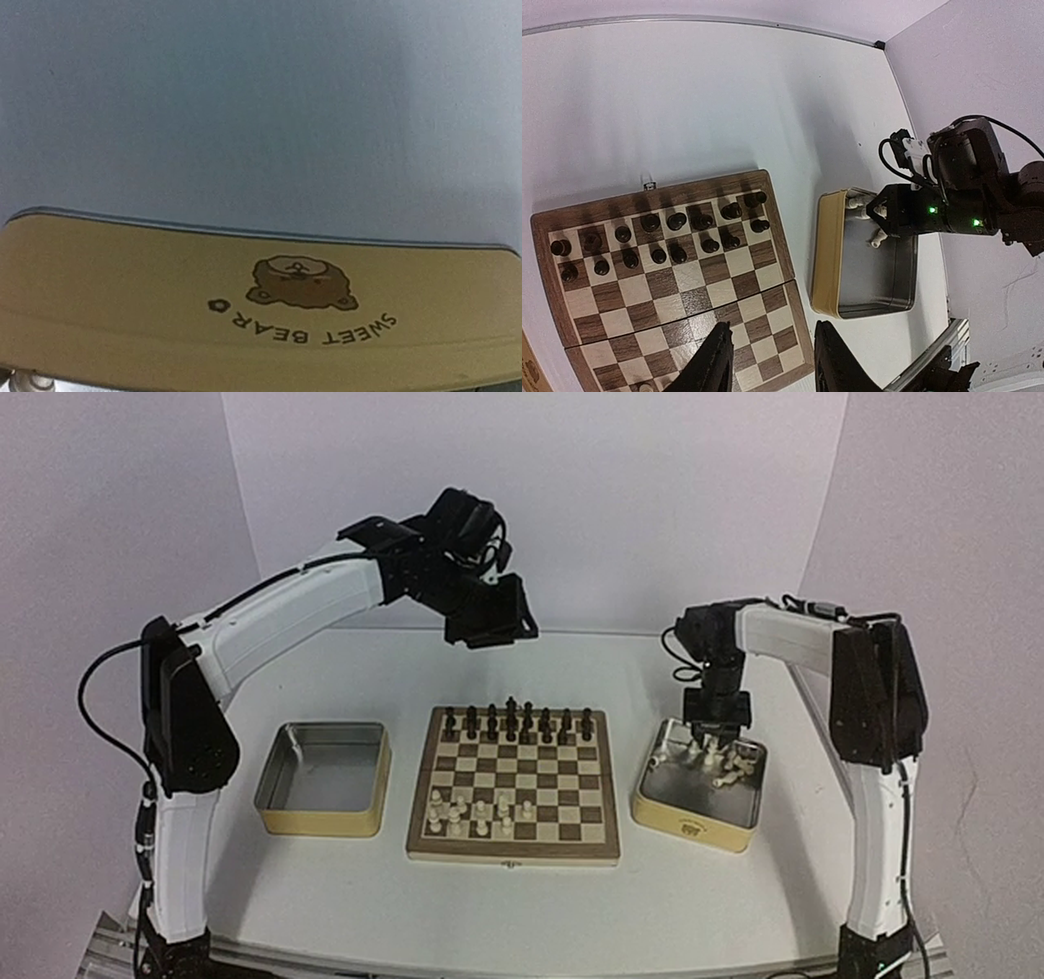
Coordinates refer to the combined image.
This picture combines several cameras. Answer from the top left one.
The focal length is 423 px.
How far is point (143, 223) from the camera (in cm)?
11.2
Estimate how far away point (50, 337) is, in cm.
6.2
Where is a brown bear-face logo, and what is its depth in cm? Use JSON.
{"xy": [299, 282], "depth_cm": 9.5}
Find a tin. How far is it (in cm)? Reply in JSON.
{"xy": [96, 334], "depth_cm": 6.6}
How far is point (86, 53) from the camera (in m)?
0.095
